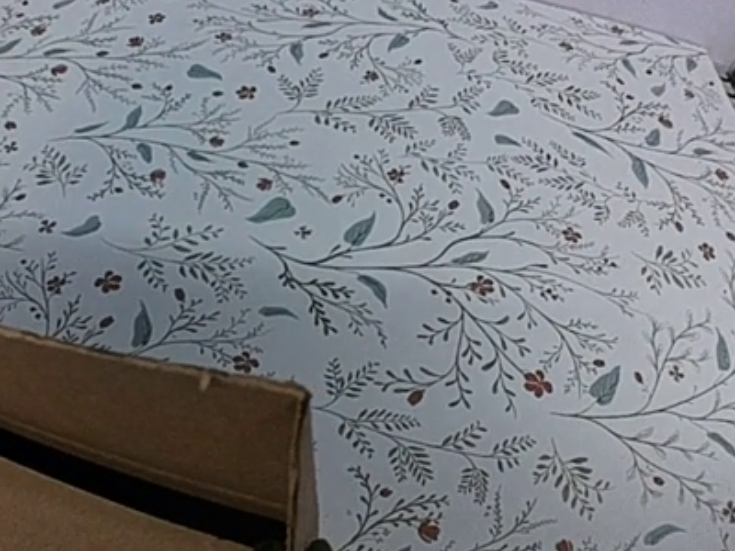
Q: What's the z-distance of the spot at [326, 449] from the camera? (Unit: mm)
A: around 340 mm
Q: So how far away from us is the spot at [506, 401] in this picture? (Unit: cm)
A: around 37.2 cm
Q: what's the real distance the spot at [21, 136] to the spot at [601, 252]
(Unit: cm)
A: around 45.5 cm
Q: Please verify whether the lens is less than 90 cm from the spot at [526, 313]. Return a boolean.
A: true
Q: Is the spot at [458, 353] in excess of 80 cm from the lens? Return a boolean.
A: false
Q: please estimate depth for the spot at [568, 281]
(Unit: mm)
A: around 427 mm
